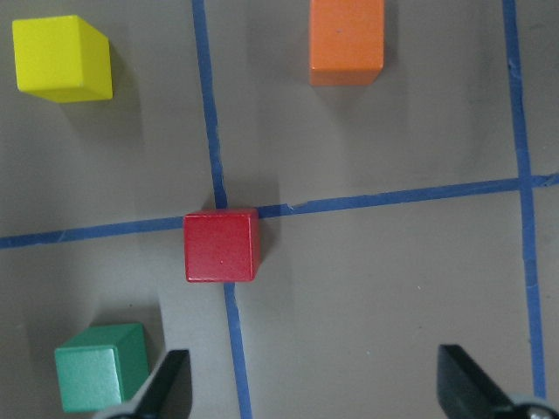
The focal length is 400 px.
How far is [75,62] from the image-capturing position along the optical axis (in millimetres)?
281

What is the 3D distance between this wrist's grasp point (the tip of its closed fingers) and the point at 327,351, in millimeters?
190

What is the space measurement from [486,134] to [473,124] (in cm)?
1.3

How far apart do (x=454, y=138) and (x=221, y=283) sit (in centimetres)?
22.3

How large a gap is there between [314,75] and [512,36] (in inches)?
6.42

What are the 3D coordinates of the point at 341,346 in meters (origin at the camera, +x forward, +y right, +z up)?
(0.337, 0.047, -0.117)

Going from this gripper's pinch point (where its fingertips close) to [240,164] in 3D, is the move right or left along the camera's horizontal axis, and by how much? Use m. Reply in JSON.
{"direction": "left", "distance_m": 0.047}

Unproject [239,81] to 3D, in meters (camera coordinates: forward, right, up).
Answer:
(0.325, -0.036, 0.101)

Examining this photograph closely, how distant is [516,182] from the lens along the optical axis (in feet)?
1.05

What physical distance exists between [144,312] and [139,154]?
0.435ft

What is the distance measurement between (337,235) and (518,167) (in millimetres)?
153

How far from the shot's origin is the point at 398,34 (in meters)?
0.32

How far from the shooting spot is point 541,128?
318 mm

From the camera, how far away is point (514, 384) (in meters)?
0.33

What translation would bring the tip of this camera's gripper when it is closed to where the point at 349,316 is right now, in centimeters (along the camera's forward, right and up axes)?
(17.5, 4.3, -3.1)

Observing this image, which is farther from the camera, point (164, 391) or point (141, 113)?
point (141, 113)

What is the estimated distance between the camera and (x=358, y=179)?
327 millimetres

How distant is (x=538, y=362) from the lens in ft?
1.09

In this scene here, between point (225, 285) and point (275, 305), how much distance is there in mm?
45

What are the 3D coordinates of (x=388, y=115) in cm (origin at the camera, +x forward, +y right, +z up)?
(32.2, 8.3, 7.3)

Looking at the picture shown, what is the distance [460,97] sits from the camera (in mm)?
319

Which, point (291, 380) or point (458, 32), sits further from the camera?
point (291, 380)

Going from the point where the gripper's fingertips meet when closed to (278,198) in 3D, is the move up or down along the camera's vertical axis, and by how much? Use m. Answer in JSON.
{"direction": "up", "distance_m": 0.067}

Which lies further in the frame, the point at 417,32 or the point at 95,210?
the point at 95,210

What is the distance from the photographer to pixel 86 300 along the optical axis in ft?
1.13
